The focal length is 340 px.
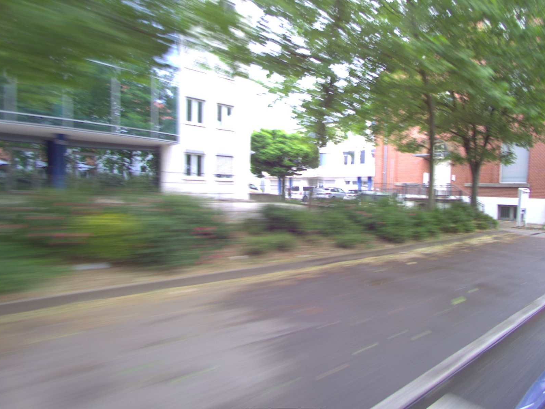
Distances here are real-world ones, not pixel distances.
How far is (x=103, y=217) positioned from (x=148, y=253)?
0.80 meters

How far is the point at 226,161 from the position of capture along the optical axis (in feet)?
74.1

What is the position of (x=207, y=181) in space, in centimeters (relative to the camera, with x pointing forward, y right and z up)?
(2177, -411, 139)

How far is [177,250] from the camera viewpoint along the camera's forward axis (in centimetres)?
523

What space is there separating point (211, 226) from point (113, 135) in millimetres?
13701

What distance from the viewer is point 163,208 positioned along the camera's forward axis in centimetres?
593

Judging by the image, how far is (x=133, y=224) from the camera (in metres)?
5.06

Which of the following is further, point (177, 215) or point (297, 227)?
point (297, 227)

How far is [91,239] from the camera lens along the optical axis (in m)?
4.82

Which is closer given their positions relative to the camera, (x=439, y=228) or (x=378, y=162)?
(x=439, y=228)

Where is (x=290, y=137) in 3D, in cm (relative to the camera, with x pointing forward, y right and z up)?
(2599, 142, 501)

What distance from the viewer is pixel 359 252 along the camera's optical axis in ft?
24.5

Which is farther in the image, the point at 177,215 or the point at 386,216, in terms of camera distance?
the point at 386,216

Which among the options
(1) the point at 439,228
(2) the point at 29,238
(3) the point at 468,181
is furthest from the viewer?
(3) the point at 468,181

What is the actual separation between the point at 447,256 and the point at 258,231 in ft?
15.2

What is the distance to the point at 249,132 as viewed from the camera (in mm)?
27363

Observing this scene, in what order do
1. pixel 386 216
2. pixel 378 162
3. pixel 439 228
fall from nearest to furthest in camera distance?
pixel 386 216 < pixel 439 228 < pixel 378 162

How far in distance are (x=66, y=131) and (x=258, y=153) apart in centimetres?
1242

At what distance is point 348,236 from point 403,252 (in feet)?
5.45

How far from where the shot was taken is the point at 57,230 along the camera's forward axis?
4.76 meters

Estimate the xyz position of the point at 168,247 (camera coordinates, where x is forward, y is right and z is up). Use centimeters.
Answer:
(504, -151, -61)

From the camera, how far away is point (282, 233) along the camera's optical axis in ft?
23.5

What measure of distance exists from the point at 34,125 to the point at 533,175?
2477cm
